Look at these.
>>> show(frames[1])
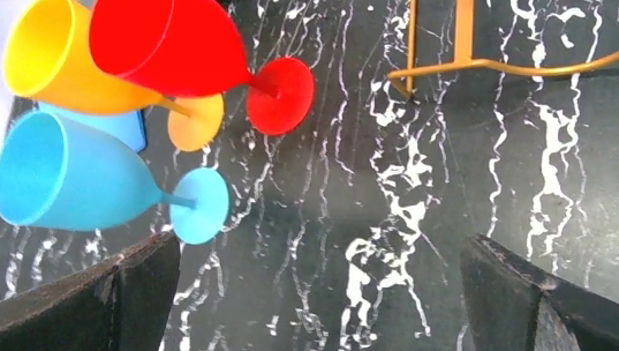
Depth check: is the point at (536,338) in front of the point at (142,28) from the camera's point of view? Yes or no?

yes

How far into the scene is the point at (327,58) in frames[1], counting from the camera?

roughly 17.6 inches

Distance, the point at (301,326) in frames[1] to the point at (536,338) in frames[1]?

roughly 13.0 inches

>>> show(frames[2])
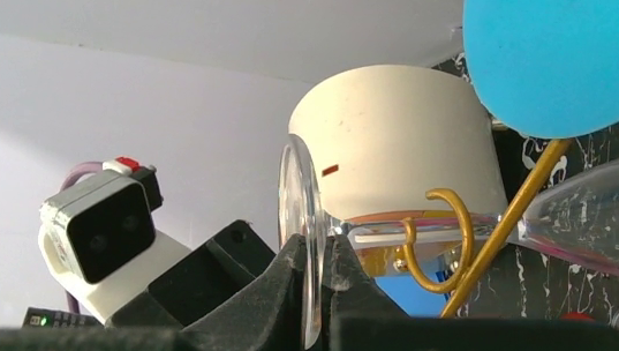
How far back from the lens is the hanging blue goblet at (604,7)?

roughly 4.1 inches

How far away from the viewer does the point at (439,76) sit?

roughly 20.7 inches

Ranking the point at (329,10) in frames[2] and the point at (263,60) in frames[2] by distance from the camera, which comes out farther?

the point at (263,60) in frames[2]

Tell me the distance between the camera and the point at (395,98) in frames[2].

roughly 19.7 inches

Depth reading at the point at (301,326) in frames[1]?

roughly 15.9 inches

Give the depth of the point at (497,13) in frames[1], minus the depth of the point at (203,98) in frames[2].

-19.7 inches

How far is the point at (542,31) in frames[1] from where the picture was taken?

roughly 13.8 inches

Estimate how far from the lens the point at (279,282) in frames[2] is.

roughly 4.0 inches

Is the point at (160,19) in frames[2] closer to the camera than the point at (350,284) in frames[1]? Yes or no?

no

